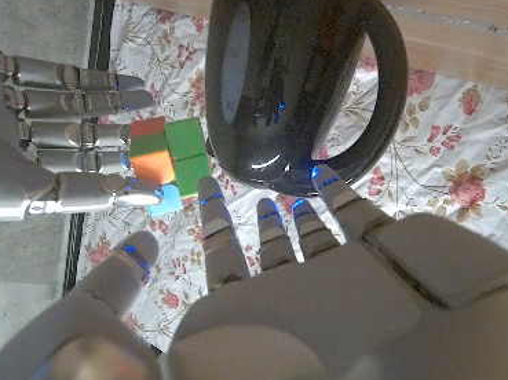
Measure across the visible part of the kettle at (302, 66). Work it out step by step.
Actual size ≈ 18.1 cm
Edge pixels: (205, 66), (408, 66)
Size in pixels = 408 − 205 = 203 px
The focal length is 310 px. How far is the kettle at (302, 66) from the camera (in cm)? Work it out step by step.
Depth = focal length × actual size / size in pixels = 310 × 18.1 / 203 = 27.6 cm
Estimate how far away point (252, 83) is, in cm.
26.5
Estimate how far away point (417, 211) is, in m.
0.58
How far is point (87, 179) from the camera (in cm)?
18.2
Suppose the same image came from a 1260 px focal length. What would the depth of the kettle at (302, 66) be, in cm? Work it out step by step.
Depth = focal length × actual size / size in pixels = 1260 × 18.1 / 203 = 112.3 cm
